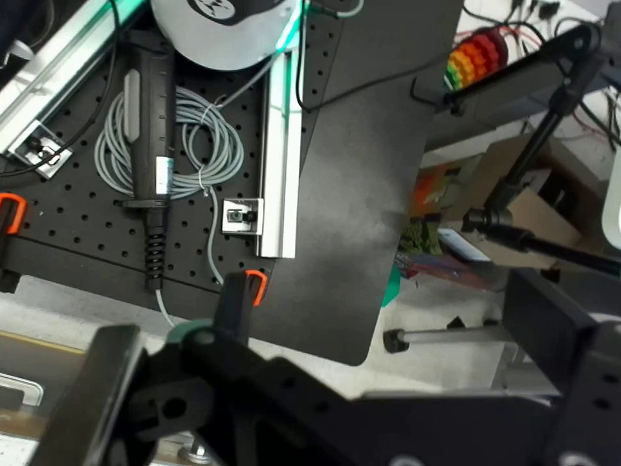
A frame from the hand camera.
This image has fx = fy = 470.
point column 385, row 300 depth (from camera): 116.1 centimeters
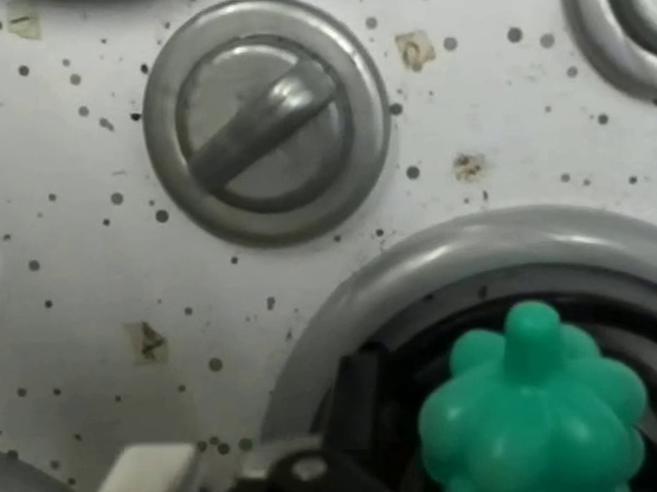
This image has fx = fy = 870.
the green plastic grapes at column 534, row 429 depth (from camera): 14.5 centimeters
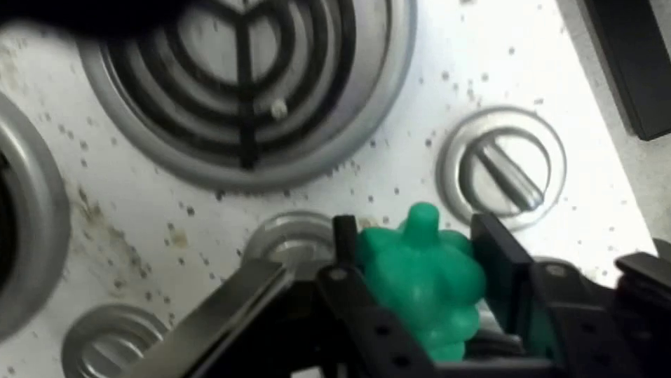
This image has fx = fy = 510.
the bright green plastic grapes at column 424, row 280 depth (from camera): 14.4 centimeters
